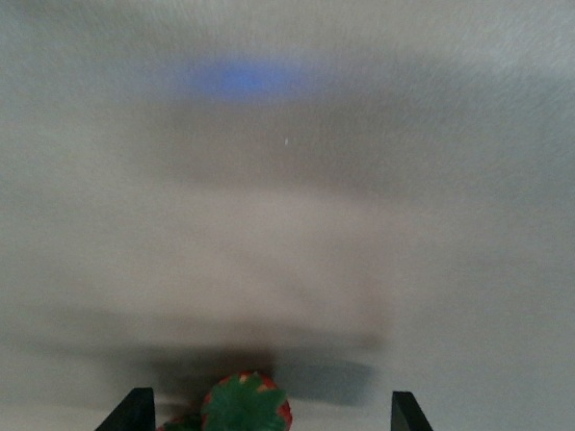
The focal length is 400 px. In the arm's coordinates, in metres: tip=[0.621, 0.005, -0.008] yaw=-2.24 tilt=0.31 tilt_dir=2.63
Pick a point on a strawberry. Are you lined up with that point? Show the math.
Strawberry: pixel (245, 411)
Where the gripper would land: (276, 398)
Error right in the image ≈ -0.010 m
Error up in the image ≈ 0.019 m (as if seen from straight overhead; perspective puts the point's pixel below the landing spot)
Image right, in the arm's axes = (cos(yaw), sin(yaw)) = (cos(-2.24), sin(-2.24)) = (-0.620, -0.784)
Image up, in the arm's axes = (-sin(yaw), cos(yaw)) = (0.784, -0.620)
Move = error right * image right + error up * image up = -0.010 * (-0.620, -0.784) + 0.019 * (0.784, -0.620) = (0.021, -0.004) m
Goal = tip + move = (0.621, 0.005) + (0.021, -0.004) = (0.642, 0.001) m
Distance to move = sqrt(0.021^2 + (-0.004)^2) = 0.021 m
Lined up (within 0.02 m)? 0.021 >= 0.02, so no
